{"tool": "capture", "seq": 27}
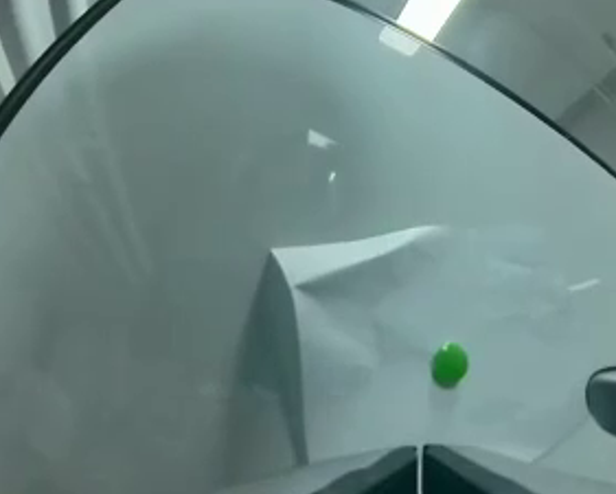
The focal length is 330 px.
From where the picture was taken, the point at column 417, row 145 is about 0.299 m away.
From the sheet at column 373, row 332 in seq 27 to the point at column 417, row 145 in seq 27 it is 0.190 m.
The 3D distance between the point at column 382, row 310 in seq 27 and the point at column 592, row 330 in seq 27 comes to 0.270 m.
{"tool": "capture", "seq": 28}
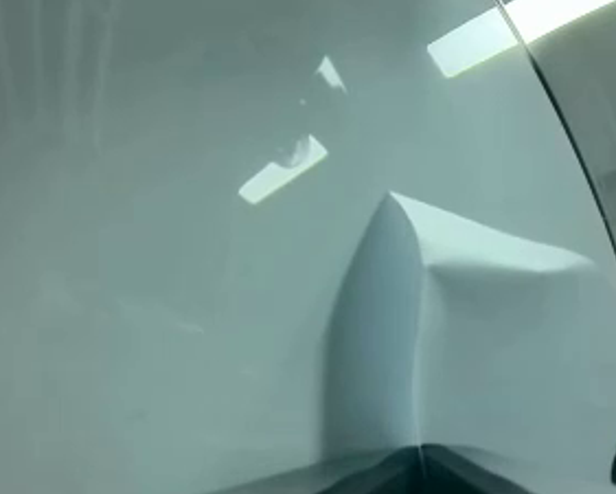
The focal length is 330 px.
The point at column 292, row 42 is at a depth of 0.110 m.
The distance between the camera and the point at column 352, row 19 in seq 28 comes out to 0.131 m.
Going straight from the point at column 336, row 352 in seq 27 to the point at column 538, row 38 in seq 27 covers 2.179 m.
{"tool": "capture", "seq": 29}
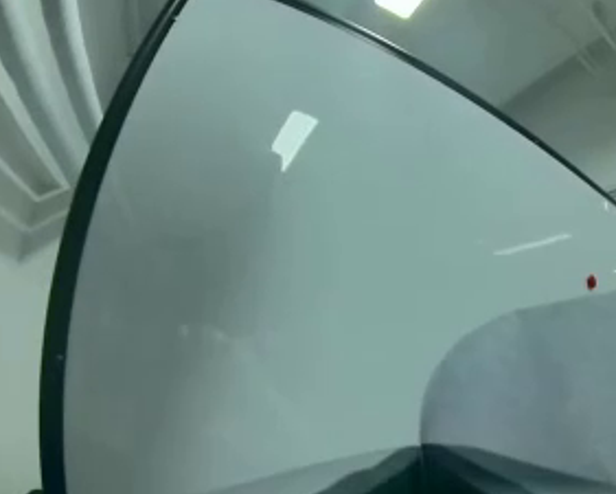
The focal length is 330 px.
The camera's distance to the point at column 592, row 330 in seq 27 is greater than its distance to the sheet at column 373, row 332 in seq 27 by 0.062 m.
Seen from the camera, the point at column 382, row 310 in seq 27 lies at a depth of 0.212 m.
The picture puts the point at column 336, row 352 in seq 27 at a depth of 0.182 m.
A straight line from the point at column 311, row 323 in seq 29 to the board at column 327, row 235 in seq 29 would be 0.090 m long.
